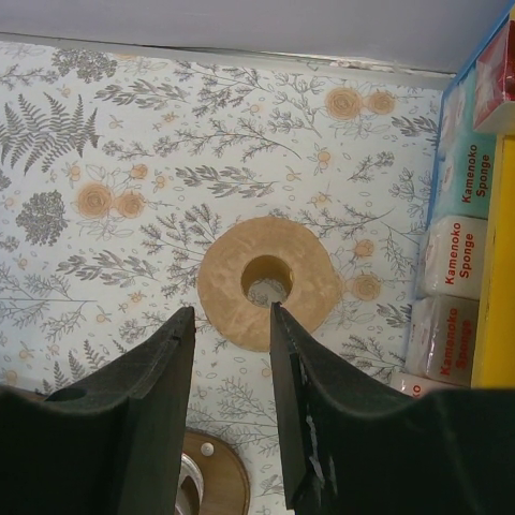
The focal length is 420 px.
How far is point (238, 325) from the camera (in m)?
0.316
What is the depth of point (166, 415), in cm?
8.9
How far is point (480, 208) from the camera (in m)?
0.356
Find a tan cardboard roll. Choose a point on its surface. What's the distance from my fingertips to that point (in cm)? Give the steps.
Where the fingertips would meet: pixel (231, 316), depth ≈ 14.9 cm
Tan cardboard roll: pixel (267, 247), depth ≈ 32.6 cm
Ahead = object depth - fingertip depth = 32.6 - 14.9 = 17.7 cm
Right of the fingertips ≈ 2.6 cm
Down from the fingertips ≈ -3.1 cm
Distance = sqrt(ahead^2 + right^2 + down^2) = sqrt(17.7^2 + 2.6^2 + (-3.1)^2) = 18.2 cm
